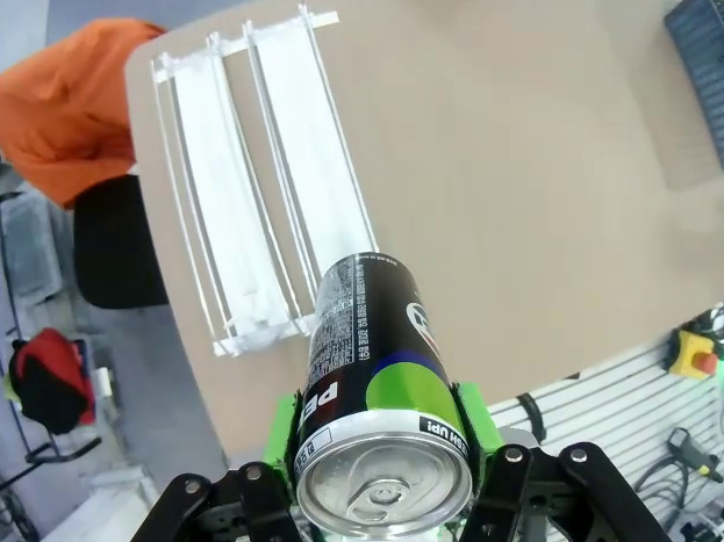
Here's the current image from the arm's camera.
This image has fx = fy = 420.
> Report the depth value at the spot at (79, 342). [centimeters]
126.7
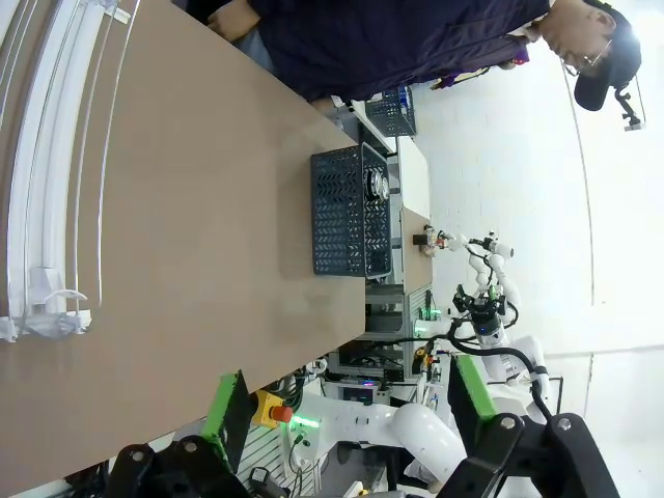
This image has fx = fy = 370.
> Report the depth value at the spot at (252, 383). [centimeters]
61.1
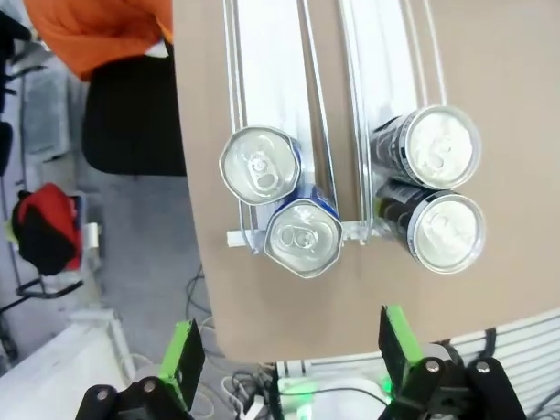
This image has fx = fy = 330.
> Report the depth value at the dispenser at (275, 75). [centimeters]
33.2
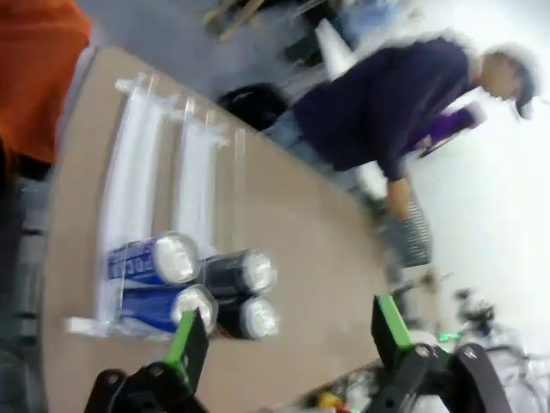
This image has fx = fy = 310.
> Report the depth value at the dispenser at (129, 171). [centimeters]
41.0
